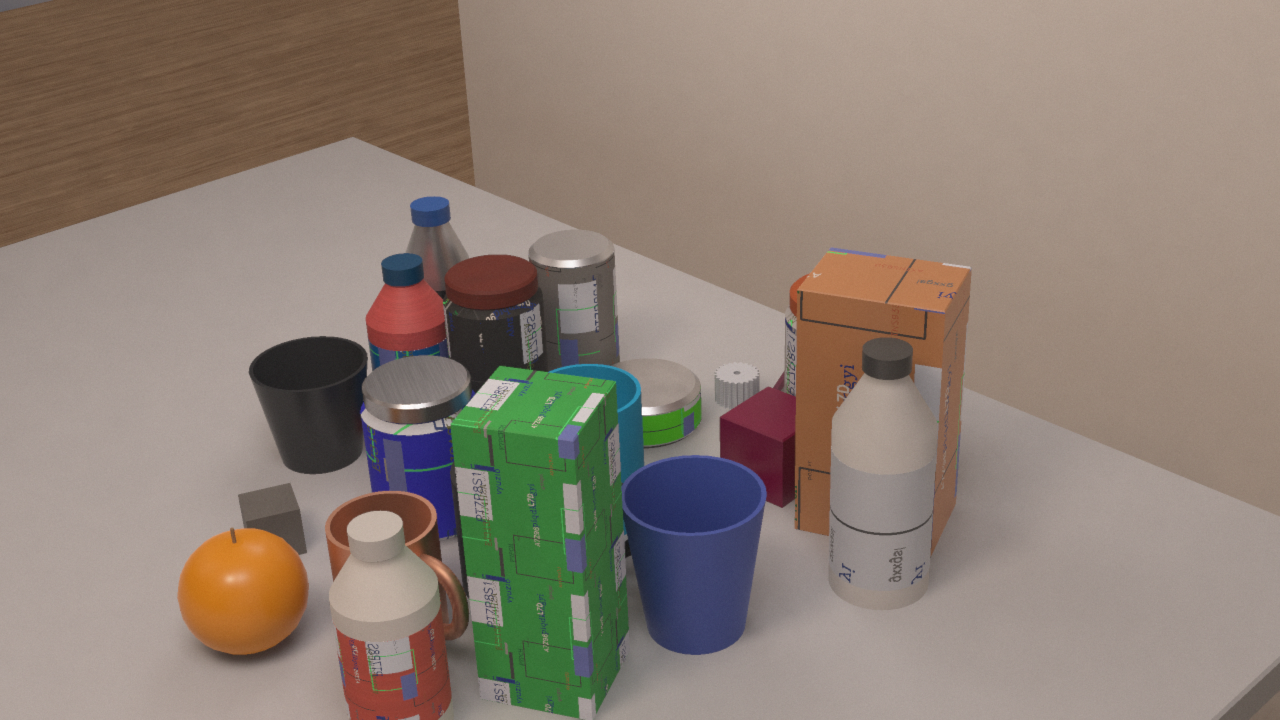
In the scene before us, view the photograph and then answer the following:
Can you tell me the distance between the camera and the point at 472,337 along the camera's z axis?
1.11 metres

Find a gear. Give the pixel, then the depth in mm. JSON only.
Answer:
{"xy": [735, 384], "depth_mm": 1212}

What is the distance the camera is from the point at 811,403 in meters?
1.02

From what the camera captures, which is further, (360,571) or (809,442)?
(809,442)

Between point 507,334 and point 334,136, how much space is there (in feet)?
9.98

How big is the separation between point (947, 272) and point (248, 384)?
1.947ft

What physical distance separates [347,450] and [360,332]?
22.2cm

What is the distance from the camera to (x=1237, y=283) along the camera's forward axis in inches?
48.31

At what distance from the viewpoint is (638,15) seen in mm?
1631

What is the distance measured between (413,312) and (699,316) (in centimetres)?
31.0

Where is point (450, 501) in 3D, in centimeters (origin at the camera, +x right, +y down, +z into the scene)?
(-12.8, 9.5, 106.4)

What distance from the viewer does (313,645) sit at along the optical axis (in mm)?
986

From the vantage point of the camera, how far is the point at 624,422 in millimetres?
1041

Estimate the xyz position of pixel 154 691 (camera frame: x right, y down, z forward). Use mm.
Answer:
(-292, 200, 952)

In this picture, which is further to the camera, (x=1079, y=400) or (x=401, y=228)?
(x=401, y=228)

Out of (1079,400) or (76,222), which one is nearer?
(1079,400)

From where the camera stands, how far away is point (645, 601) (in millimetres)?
962

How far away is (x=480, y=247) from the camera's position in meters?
1.51

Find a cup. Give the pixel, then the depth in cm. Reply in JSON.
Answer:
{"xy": [694, 567], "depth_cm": 92.1}
